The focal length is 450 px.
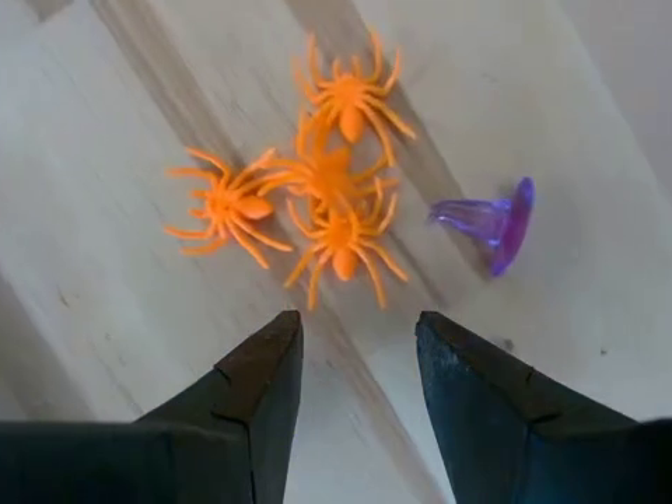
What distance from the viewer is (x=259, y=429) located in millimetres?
61

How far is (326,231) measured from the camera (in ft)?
0.377

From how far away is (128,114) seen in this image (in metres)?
0.115

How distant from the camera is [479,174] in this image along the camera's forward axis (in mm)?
116

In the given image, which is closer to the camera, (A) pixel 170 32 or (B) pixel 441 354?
(B) pixel 441 354

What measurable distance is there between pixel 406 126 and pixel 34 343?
11.4 centimetres

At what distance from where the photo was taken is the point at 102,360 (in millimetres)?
120

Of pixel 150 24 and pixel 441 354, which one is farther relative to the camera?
pixel 150 24

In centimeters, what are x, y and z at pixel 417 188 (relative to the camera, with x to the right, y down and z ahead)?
(2.1, -1.6, 11.6)

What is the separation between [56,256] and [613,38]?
0.500 feet

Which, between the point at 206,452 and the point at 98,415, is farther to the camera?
the point at 98,415

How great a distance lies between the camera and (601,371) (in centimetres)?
12.0

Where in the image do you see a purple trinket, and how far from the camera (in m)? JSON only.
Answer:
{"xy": [492, 226], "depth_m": 0.115}

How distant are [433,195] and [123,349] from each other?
0.299 feet

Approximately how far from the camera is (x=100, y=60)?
11.4cm

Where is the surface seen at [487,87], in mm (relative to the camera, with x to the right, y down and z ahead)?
(38, -41, 114)

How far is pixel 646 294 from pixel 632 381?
0.076ft

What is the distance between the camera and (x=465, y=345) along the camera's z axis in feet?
0.280
